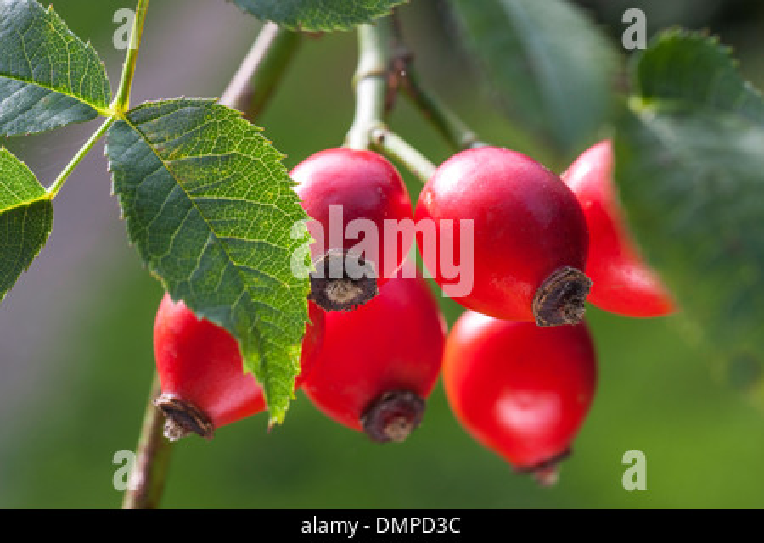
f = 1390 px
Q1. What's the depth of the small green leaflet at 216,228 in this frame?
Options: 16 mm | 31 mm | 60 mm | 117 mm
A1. 117 mm

